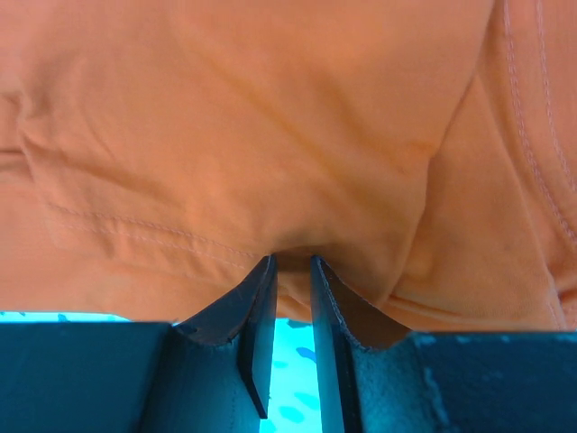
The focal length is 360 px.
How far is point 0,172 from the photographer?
180 mm

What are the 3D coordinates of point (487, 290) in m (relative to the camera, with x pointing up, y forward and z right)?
(-0.026, 0.136, 0.074)

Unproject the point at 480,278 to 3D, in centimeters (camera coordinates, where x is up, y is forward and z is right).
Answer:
(-2.2, 13.6, 7.1)

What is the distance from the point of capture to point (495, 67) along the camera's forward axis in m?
0.112

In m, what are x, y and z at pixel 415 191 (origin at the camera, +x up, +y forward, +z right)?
(0.011, 0.130, 0.044)

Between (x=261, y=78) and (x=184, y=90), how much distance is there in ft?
0.103

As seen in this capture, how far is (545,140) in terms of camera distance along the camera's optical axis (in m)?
0.118

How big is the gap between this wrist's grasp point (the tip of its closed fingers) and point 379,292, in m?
0.038

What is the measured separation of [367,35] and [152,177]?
101mm

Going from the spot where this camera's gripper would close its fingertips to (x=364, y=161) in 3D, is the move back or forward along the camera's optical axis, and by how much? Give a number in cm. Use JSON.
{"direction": "back", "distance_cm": 2.0}

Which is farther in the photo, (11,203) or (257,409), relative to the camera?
(11,203)

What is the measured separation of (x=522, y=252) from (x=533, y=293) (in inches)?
0.68

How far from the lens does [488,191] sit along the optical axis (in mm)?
126

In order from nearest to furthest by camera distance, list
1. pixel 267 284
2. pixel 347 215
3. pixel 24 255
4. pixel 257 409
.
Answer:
pixel 257 409
pixel 267 284
pixel 347 215
pixel 24 255

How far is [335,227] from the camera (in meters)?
0.142

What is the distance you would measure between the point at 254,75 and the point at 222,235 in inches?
2.65

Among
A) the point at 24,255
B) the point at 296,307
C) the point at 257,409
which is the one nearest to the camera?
the point at 257,409

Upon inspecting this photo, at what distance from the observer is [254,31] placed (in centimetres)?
11.8

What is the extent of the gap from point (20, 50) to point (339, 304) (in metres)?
0.149

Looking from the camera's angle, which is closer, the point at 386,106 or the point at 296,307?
the point at 386,106

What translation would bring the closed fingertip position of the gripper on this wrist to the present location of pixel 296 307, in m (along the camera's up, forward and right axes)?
(-0.022, 0.017, 0.002)

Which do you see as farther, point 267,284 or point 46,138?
point 46,138

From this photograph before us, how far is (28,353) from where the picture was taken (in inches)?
1.27

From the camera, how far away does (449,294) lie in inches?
5.60

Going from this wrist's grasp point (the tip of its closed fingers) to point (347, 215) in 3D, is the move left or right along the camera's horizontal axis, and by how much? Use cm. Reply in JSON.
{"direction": "right", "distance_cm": 2.2}

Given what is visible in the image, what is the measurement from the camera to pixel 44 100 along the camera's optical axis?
140mm

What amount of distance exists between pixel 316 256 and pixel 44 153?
12.4cm
